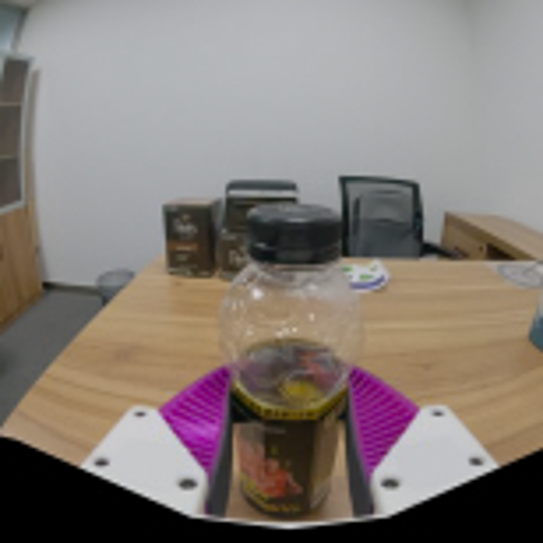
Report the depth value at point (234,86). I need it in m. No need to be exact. 1.5m
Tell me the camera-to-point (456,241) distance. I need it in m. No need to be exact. 1.3m
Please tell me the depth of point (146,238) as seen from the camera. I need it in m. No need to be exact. 1.9m
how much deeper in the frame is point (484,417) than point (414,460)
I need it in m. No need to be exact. 0.2m
